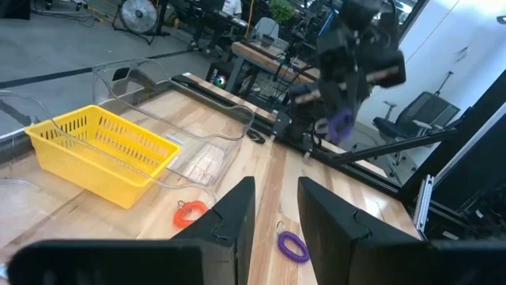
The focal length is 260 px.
| end-effector offset to the purple keychain near column 285, row 234 | right by 3.9 centimetres, down by 22.2 centimetres, forward by 24.3 centimetres |
| fingertip plane to the red-orange keychain near column 192, row 206 | 22.6 centimetres |
| the red-orange keychain near column 192, row 206 offset from gripper (L/R) | left by 10.2 centimetres |
